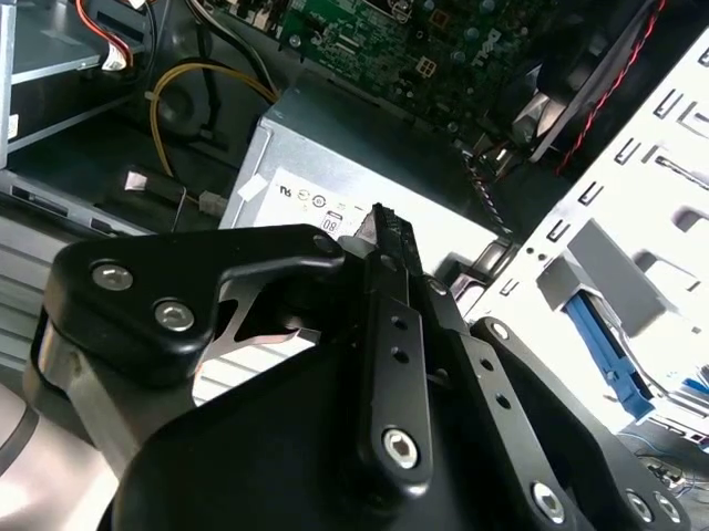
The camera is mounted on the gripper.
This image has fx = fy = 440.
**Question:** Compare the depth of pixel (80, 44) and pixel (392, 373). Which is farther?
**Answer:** pixel (80, 44)

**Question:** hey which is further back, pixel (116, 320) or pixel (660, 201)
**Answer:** pixel (660, 201)

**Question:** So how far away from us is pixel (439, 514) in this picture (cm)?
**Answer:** 6.3

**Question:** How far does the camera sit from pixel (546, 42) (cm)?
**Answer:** 23.7

